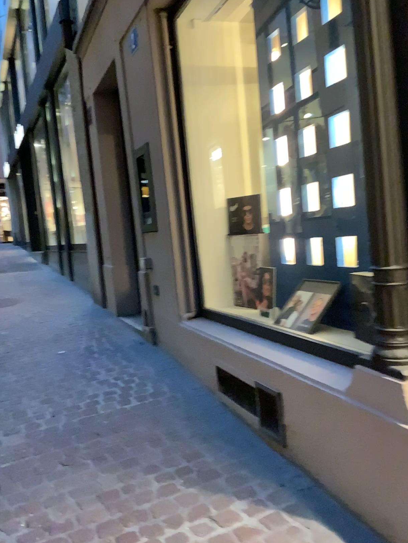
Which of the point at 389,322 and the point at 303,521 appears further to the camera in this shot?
the point at 303,521

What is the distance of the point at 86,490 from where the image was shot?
7.42 feet

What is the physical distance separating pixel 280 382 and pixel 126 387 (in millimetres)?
1384

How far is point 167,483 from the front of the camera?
89.0 inches

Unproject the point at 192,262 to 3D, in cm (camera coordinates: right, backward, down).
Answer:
(-8, -366, -6)

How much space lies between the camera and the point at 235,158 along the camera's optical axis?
3.76m

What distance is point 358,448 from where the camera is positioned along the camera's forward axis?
184 cm

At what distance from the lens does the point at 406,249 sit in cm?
168

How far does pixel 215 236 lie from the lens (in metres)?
3.69

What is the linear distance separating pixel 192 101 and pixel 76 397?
6.89 ft

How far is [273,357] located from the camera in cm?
246

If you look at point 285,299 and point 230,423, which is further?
point 285,299

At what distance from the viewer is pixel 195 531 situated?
6.31ft

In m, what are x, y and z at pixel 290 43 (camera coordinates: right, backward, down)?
(0.45, -2.83, -1.20)

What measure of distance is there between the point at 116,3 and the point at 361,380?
12.1 feet

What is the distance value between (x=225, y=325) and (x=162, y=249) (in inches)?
35.7

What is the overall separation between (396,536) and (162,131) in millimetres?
2795

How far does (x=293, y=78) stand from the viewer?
2.85 meters

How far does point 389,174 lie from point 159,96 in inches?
92.1

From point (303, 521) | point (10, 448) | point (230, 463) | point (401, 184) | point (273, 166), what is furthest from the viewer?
point (273, 166)

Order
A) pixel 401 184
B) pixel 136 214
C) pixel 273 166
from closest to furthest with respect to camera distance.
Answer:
1. pixel 401 184
2. pixel 273 166
3. pixel 136 214

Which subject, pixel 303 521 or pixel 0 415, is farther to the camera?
pixel 0 415

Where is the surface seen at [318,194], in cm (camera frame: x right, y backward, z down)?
(58, -273, -39)
